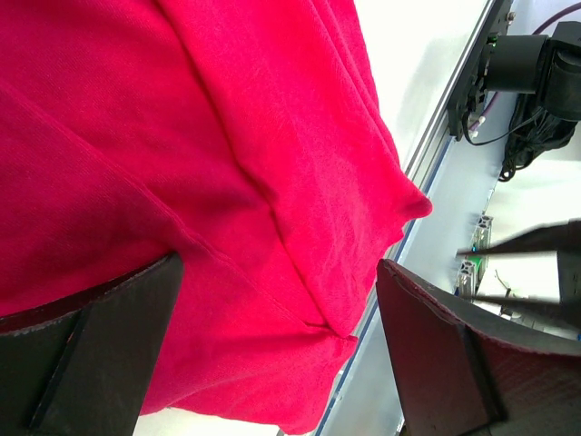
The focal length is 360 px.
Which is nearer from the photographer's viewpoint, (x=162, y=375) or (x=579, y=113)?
(x=162, y=375)

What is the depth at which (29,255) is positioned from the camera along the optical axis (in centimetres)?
10.4

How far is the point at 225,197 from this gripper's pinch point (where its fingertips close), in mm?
36

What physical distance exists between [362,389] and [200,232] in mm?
350

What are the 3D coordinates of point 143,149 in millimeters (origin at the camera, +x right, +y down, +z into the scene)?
(-52, -25, 126)

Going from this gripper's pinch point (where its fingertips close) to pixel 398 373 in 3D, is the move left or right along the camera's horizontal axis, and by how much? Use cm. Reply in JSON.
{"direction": "right", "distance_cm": 4.2}

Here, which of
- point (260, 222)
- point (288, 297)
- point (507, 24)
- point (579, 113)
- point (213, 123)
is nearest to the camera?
point (213, 123)

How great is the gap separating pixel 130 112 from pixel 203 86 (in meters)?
0.031

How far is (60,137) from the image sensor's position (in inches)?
4.01

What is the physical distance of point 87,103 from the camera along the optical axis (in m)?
0.107

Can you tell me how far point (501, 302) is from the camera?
24.6cm

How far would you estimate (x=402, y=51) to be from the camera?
10.71 inches

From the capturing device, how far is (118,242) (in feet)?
0.413

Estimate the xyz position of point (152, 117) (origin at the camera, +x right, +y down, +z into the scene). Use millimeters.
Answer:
(-48, -36, 125)

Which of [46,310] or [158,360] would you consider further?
[158,360]

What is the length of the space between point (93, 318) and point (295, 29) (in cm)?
13.7

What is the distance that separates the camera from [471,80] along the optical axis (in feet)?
1.330

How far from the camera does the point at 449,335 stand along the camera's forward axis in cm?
8.0

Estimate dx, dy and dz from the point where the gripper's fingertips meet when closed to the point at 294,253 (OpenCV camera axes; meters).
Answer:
(0.009, 0.002, 0.060)

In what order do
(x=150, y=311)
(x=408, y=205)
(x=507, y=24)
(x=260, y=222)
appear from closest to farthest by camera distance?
(x=150, y=311) → (x=260, y=222) → (x=408, y=205) → (x=507, y=24)

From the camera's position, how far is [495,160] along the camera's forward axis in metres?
0.782

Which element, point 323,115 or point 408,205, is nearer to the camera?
point 323,115

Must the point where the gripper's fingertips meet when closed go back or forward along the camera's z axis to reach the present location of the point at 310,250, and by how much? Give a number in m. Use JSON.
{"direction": "forward", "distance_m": 0.066}

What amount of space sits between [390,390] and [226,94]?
1.729ft

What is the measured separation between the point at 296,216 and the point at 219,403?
10.8 centimetres

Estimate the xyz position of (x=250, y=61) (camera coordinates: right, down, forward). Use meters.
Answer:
(-0.015, -0.063, 0.140)

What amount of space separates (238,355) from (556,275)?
231 mm
